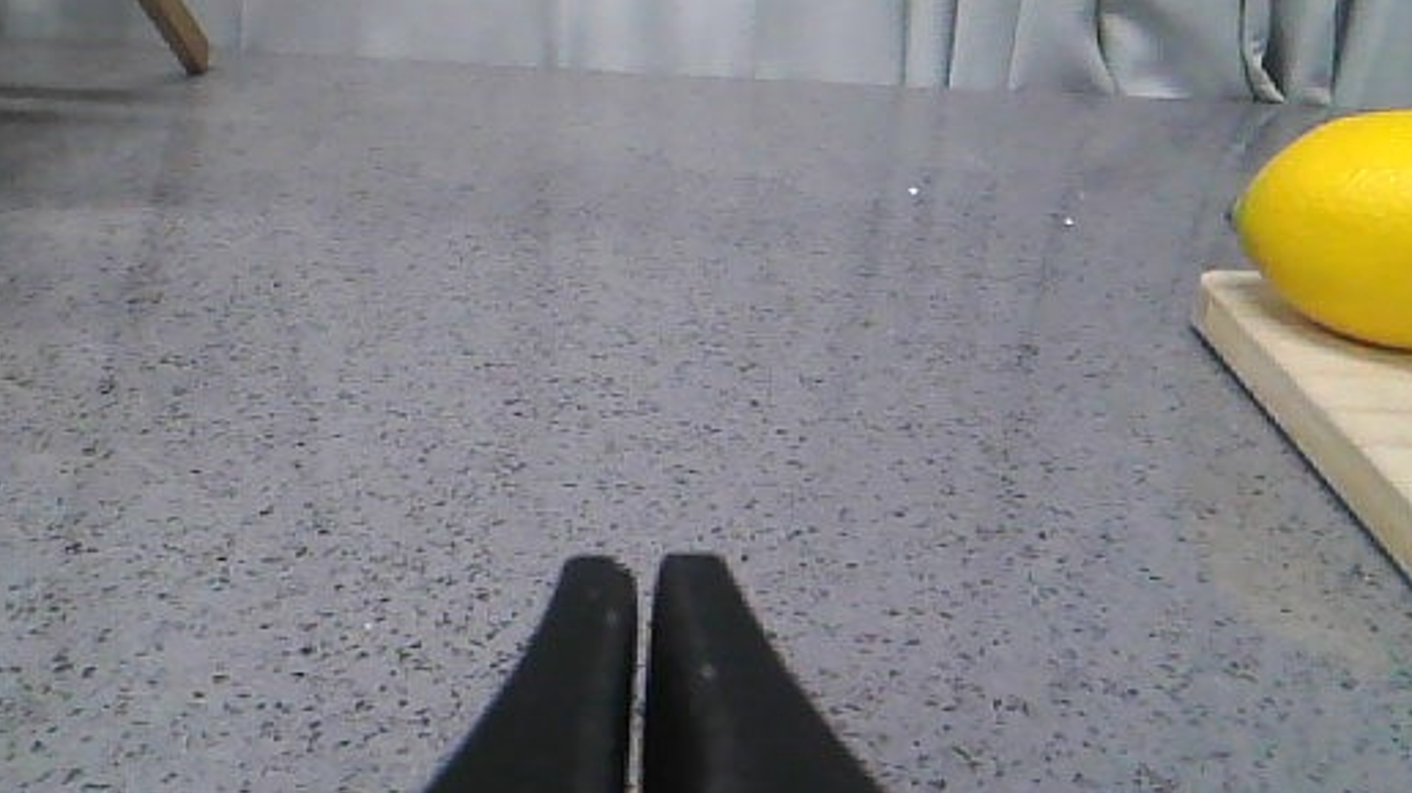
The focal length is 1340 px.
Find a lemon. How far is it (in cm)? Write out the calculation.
Pixel: (1386, 220)
Endpoints: (1376, 113), (1376, 343)
Size in pixels = 343 - 113 = 230 px
True size ≈ 6.3 cm
Distance from the camera = focal length · true size / size in pixels = 1340 · 6.3 / 230 = 36.7 cm
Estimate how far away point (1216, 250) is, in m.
0.514
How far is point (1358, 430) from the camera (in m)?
0.334
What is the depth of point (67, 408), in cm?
36.0
